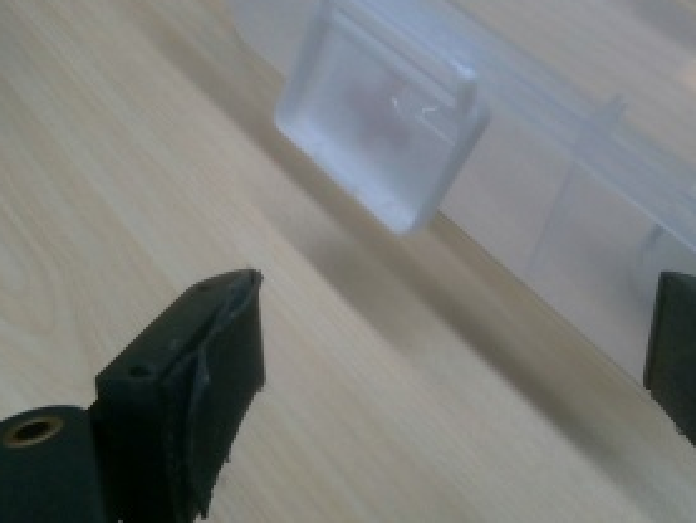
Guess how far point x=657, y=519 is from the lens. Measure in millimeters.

175 millimeters

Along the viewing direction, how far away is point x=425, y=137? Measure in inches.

6.3 inches

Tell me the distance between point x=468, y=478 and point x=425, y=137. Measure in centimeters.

11.7 centimeters

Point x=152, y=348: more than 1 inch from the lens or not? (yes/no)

yes

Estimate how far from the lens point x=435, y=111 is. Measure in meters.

0.153 meters

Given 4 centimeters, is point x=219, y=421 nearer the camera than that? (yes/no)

no

